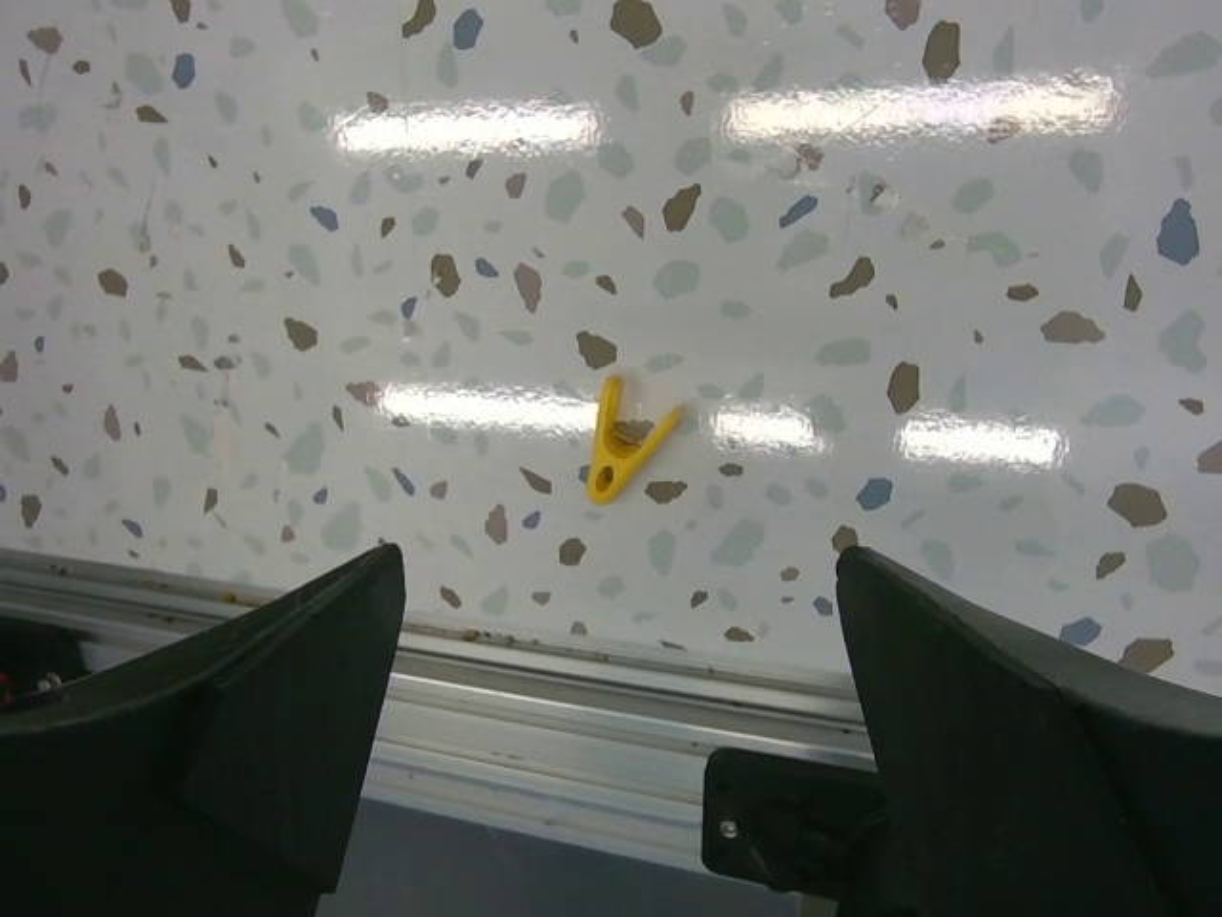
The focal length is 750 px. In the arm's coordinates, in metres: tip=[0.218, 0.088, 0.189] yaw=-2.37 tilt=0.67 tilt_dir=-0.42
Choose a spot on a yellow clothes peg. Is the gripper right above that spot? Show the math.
Yellow clothes peg: pixel (617, 463)
Spot straight below the gripper: (745, 405)
Offset right in the picture: about -0.053 m
Offset up in the picture: about -0.025 m
Picture right, in the arm's axes = (cos(yaw), sin(yaw)) = (cos(-2.37), sin(-2.37)) = (-0.717, -0.697)
Picture up, in the arm's axes = (-sin(yaw), cos(yaw)) = (0.697, -0.717)
Move = offset right * picture right + offset up * picture up = -0.053 * (-0.717, -0.697) + (-0.025) * (0.697, -0.717) = (0.021, 0.055) m
New position = tip + move = (0.218, 0.088) + (0.021, 0.055) = (0.239, 0.143) m
Length of the move = sqrt(0.021^2 + 0.055^2) = 0.059 m
Lined up (within 0.02 m)? 0.059 >= 0.02, so no
